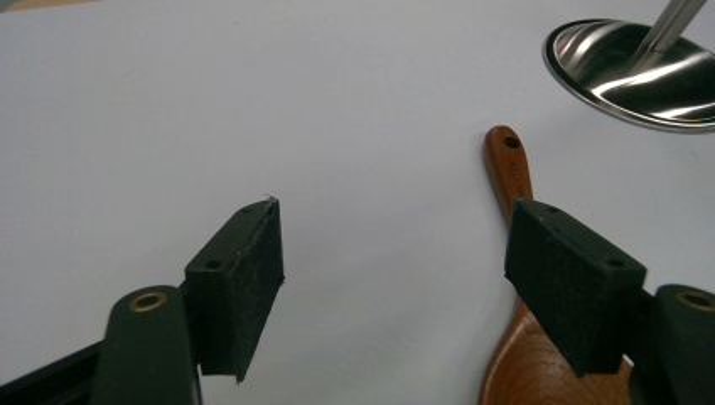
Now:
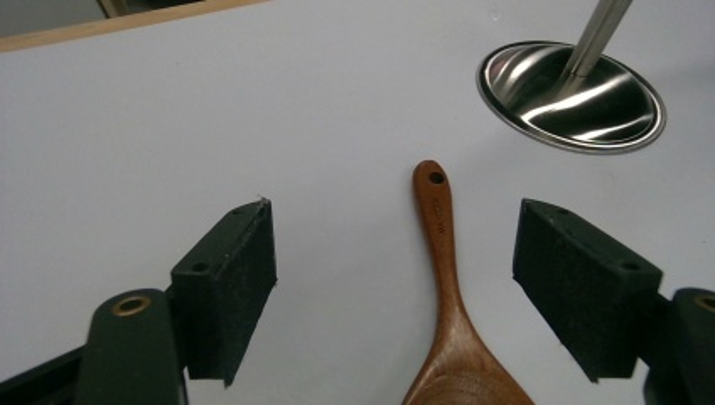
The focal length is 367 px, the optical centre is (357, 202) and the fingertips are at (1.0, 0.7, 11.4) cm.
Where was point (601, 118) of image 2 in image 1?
[681, 96]
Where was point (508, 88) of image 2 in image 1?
[577, 60]
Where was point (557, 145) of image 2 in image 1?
[633, 122]
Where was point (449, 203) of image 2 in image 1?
[526, 168]
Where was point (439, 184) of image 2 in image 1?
[515, 149]
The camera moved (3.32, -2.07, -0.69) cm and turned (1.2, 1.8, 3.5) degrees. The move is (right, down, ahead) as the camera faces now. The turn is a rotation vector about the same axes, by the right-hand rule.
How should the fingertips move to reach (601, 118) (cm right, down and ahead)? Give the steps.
In image 1: (681, 96)
Lens distortion: small
Corrected for the turn = (681, 96) rotated by (-1.2, -1.8, -3.5) degrees = (653, 88)
Parallax in x = 653 - 601 = 52 px
Pixels from centre = 653 - 357 = 296 px
Depth = (focal length * move right - pixels from centre * move ahead) / parallax = (367 * 3.32 - 296 * (-0.69)) / 52 = (1218.44 - (-204.24)) / 52 = 1422.68 / 52 = 27.4 cm
Right of the camera: about 18.4 cm
Down from the camera: about -6.3 cm
From the fingertips = (right, down, depth) - fingertips = (18.4, -6.3, 27.4) - (1.0, 0.7, 11.4) = (17.4, -7.0, 16.0) cm
Between the fingers? no
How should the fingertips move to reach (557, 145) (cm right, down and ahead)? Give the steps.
In image 1: (633, 122)
Lens distortion: small
Corrected for the turn = (633, 122) rotated by (-1.2, -1.8, -3.5) degrees = (609, 116)
Parallax in x = 609 - 557 = 52 px
Pixels from centre = 609 - 357 = 252 px
Depth = (focal length * move right - pixels from centre * move ahead) / parallax = (367 * 3.32 - 252 * (-0.69)) / 52 = (1218.44 - (-173.88)) / 52 = 1392.32 / 52 = 26.8 cm
Right of the camera = (x - centre x) * depth / focal length = (557 - 357) * 26.8 / 367 = 14.6 cm
Down from the camera = (y - centre y) * depth / focal length = (145 - 202) * 26.8 / 367 = -4.2 cm
From the fingertips = (right, down, depth) - fingertips = (14.6, -4.2, 26.8) - (1.0, 0.7, 11.4) = (13.6, -4.9, 15.4) cm
Between the fingers? no
